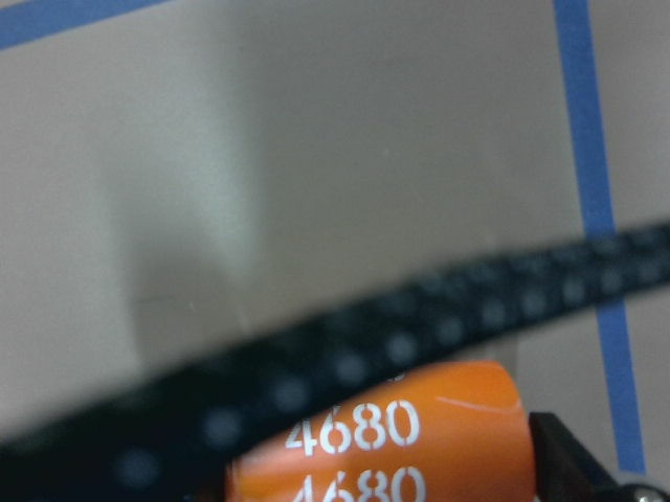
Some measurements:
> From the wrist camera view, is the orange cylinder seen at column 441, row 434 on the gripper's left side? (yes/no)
No
